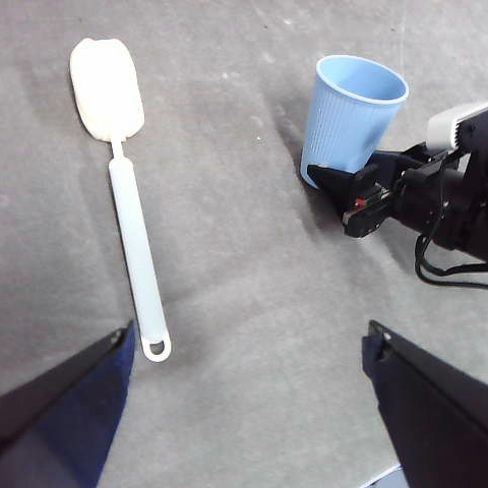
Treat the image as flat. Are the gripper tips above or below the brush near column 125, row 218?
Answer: The gripper tips appear below the brush near column 125, row 218 in the image.
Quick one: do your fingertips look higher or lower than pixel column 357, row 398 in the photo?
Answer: In the photo, the fingertips appear higher than pixel column 357, row 398.
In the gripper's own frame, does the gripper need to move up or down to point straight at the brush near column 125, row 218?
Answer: Shift down.
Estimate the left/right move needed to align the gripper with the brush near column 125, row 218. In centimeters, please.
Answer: That's 9.7cm left.
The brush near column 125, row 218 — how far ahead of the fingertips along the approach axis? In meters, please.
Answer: I'd say 0.226m.
